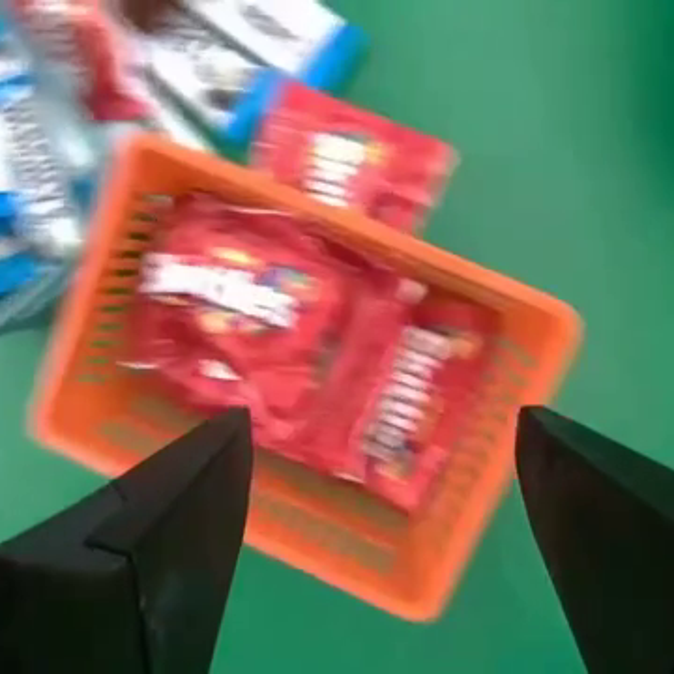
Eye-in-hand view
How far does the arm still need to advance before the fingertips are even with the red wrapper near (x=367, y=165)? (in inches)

6.0

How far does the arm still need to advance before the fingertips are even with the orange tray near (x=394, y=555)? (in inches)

3.1

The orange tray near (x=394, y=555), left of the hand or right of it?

right

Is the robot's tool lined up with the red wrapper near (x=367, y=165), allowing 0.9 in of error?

Nope

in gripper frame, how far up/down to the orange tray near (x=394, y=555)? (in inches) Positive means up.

-3.6

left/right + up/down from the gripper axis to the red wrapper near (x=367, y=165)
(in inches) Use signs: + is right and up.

[0.2, 1.4]

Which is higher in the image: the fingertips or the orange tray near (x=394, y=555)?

The fingertips

